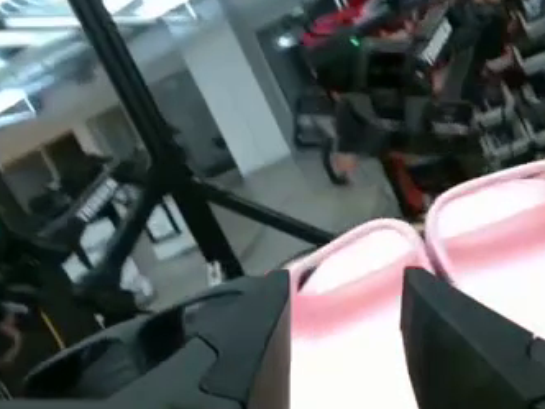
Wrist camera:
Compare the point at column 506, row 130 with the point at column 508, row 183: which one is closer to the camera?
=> the point at column 508, row 183
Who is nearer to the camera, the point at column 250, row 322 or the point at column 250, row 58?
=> the point at column 250, row 322
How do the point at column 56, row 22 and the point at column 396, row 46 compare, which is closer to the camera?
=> the point at column 396, row 46
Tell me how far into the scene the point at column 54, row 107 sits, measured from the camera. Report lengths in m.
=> roughly 4.40 m
